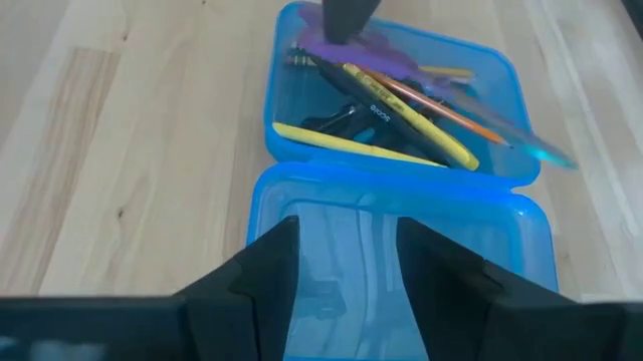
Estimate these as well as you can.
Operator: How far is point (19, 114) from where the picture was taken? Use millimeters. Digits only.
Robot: 217
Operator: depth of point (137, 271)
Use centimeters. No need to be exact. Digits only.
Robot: 19
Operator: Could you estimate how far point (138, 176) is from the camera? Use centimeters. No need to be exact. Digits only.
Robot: 22
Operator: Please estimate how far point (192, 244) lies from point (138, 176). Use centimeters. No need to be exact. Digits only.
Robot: 6
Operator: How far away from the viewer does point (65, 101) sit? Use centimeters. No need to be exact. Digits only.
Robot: 23
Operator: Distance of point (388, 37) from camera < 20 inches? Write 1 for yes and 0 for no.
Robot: 1
